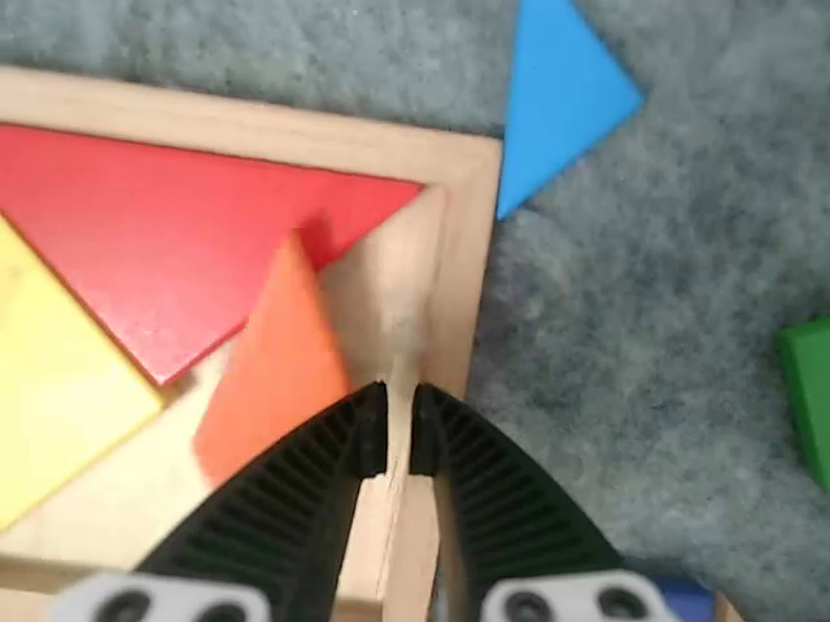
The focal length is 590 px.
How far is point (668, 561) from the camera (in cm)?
13.7
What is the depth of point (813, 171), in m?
0.118
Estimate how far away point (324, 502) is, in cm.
9.3
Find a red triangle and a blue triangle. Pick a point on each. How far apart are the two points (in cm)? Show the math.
Red triangle: pixel (162, 236), depth ≈ 11.8 cm
Blue triangle: pixel (572, 93), depth ≈ 11.0 cm
Gap across the image ≈ 8.3 cm
Depth gap = 11.8 − 11.0 = 0.8 cm
Total distance = √(gap across the image² + depth gap²) = √(8.3² + 0.8²) = 8.3 cm
